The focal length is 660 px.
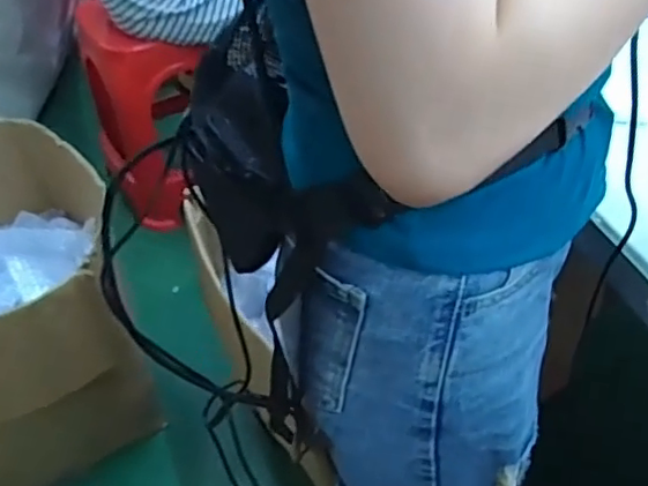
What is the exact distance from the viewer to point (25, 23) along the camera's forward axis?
1.94 metres

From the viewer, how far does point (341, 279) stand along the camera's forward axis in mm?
402

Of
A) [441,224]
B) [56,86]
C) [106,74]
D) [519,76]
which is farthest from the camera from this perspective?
[56,86]

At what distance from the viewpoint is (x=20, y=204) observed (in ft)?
4.85

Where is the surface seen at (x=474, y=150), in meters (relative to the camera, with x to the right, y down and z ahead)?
(0.056, -0.034, 0.243)

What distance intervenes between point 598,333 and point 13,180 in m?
1.18

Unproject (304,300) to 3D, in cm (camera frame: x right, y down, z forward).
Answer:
(-1.0, 3.8, 43.9)

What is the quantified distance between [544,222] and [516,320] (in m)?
0.07

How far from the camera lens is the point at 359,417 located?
46.8 centimetres

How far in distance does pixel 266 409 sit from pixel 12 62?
5.735 ft

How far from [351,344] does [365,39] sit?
242 mm

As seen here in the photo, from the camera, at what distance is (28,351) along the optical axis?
1073 mm

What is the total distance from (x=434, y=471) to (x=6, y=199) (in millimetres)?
1227

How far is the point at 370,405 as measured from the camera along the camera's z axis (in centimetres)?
45.6

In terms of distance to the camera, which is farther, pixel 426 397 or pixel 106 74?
pixel 106 74

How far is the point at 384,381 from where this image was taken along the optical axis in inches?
17.24

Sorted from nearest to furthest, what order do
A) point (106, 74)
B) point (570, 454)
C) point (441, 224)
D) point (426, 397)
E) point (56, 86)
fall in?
1. point (441, 224)
2. point (426, 397)
3. point (570, 454)
4. point (106, 74)
5. point (56, 86)

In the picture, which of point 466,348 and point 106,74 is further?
point 106,74

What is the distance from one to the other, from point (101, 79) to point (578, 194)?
1.41 m

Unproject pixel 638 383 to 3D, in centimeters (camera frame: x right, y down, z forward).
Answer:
(55.6, 24.8, 107.9)

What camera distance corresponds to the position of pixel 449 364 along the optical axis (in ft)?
1.35

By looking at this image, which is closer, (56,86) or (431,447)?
(431,447)

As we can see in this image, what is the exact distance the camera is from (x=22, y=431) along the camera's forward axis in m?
1.16
